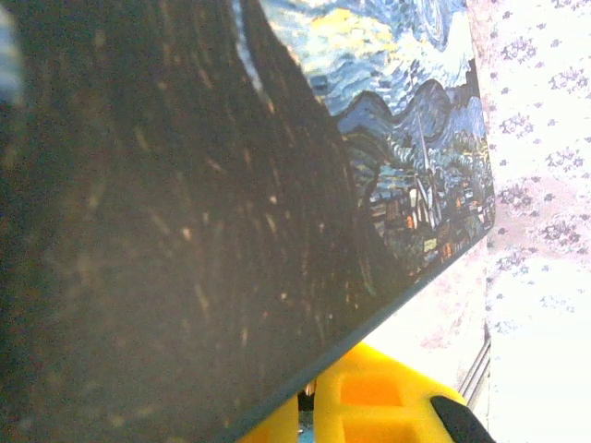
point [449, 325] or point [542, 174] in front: Point [449, 325]
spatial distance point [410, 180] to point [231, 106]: 2.0 inches
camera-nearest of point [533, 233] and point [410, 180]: Point [410, 180]
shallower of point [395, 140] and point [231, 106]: Point [231, 106]
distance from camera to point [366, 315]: 2.9 inches
